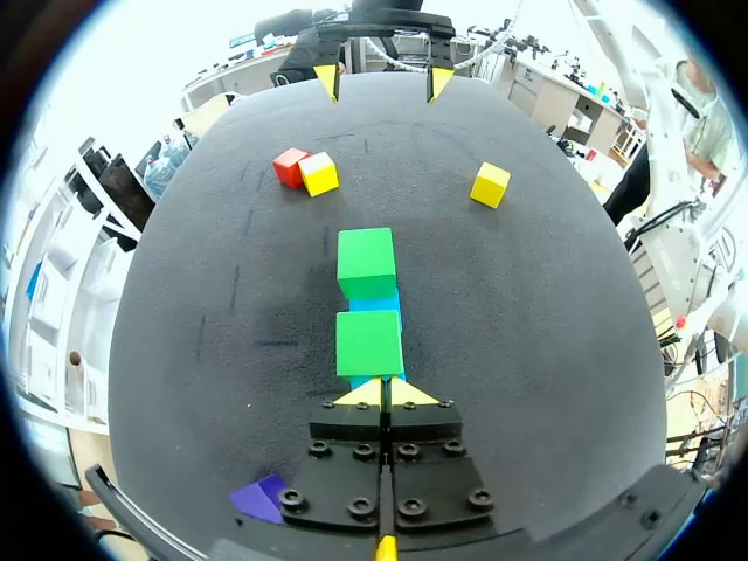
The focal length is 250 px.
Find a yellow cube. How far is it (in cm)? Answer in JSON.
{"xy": [492, 180], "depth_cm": 20.4}
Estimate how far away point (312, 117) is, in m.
0.32
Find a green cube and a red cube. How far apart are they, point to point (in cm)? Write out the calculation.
Green cube: at (367, 275), depth: about 12.6 cm
Red cube: at (286, 163), depth: about 21.7 cm
Offset across the image: about 15.3 cm
Depth offset = 21.7 - 12.6 = 9.1 cm
Total distance = sqrt(offset across the image^2 + depth offset^2) = sqrt(15.3^2 + 9.1^2) = 17.8 cm
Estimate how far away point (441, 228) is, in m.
0.21
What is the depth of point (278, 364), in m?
0.16
